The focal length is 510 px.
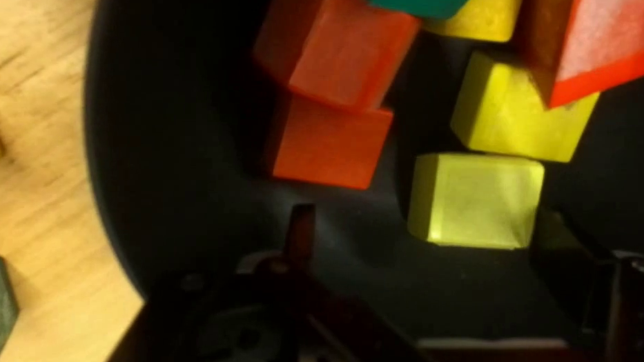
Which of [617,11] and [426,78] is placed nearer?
[617,11]

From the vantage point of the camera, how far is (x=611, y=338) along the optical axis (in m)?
0.09

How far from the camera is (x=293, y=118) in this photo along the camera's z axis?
13.9 cm

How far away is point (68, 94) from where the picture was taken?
0.15 metres

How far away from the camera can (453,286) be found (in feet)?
0.56

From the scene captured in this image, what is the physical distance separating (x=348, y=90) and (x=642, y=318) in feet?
0.27

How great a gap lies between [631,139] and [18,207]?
0.20 m

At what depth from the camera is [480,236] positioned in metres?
0.16

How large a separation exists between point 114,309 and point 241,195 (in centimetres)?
8.0

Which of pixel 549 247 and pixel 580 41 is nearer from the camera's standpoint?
pixel 580 41

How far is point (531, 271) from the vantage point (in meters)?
0.17

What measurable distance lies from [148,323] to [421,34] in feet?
0.36

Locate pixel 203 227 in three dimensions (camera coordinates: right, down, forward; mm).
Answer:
(-31, 12, 136)

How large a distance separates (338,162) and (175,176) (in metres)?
0.05

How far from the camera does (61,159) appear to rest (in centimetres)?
16.2

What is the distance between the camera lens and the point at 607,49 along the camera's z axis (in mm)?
126

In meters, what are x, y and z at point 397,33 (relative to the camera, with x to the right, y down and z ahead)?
(0.019, -0.036, 0.125)

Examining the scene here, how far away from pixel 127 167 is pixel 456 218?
0.320 feet

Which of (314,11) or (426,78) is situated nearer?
(314,11)

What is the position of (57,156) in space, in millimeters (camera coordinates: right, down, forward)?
(-82, -7, 162)

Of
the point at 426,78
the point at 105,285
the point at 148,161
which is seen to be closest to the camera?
the point at 148,161

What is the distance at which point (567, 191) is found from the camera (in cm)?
16.7

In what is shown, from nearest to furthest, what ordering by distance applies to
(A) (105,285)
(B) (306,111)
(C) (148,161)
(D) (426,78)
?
(C) (148,161)
(B) (306,111)
(D) (426,78)
(A) (105,285)
